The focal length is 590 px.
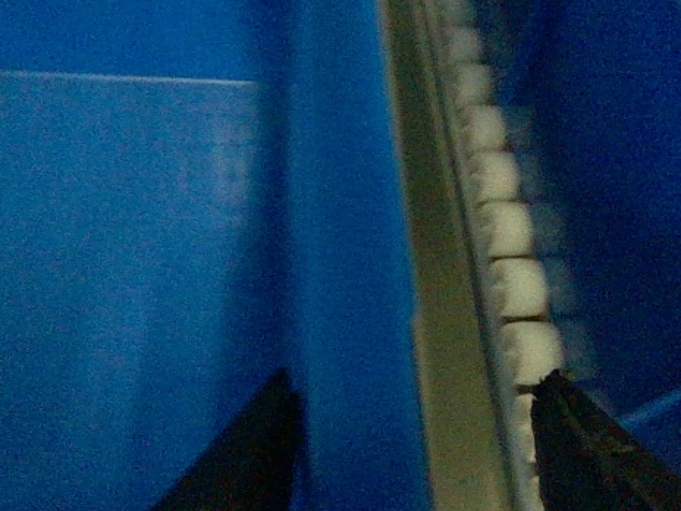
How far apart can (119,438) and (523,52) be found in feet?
0.86

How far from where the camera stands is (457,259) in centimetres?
31.9

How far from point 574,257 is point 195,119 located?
0.20 meters

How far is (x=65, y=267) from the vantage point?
0.26 m

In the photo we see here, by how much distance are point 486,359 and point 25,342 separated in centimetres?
20.5

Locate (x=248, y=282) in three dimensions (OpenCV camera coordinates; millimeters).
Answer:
(-41, 12, 265)

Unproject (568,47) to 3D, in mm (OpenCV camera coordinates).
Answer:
(104, -95, 263)

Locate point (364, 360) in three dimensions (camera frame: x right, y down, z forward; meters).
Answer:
(0.003, 0.015, 0.083)

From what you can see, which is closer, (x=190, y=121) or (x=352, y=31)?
(x=352, y=31)

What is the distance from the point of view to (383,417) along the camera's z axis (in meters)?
0.08

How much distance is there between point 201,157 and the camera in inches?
11.31

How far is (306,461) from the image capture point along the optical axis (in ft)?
0.27

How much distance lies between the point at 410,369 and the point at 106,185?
0.758ft

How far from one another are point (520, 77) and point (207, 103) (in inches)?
6.56

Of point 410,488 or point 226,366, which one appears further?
point 226,366

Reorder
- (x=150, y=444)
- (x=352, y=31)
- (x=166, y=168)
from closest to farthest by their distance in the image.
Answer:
(x=352, y=31) < (x=150, y=444) < (x=166, y=168)

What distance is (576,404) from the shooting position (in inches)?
3.40

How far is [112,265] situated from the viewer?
25.7 cm

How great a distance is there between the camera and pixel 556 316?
283mm

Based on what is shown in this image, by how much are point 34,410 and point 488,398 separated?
0.630ft

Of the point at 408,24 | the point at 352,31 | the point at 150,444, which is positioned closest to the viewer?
the point at 352,31

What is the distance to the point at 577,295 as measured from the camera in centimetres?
26.1

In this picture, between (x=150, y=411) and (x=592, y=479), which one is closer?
(x=592, y=479)
